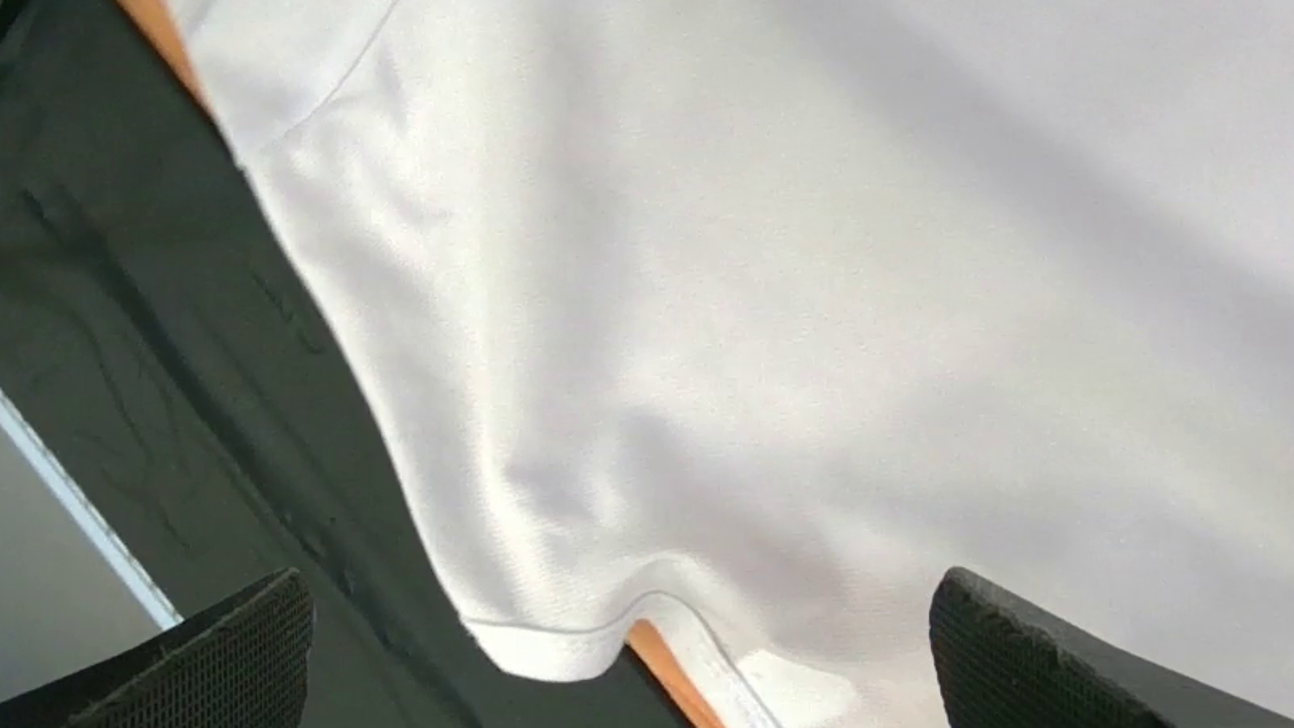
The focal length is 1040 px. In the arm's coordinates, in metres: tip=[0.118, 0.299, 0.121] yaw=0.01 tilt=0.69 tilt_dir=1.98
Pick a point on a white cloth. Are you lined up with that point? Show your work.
White cloth: pixel (1048, 237)
Spot straight below the gripper: (772, 415)
Gap right in the image ~ 0.059 m
Gap up in the image ~ 0.042 m
Image right, in the arm's axes = (cos(yaw), sin(yaw)) = (cos(0.01), sin(0.01)) = (1.000, 0.010)
Image up, in the arm's axes = (-sin(yaw), cos(yaw)) = (-0.010, 1.000)
Move = gap right * image right + gap up * image up = 0.059 * (1.000, 0.010) + 0.042 * (-0.010, 1.000) = (0.059, 0.043) m
Goal = tip + move = (0.118, 0.299) + (0.059, 0.043) = (0.177, 0.342) m
Distance to move = sqrt(0.059**2 + 0.043**2) = 0.073 m
Lined up (within 0.02 m)? 0.073 >= 0.02, so no
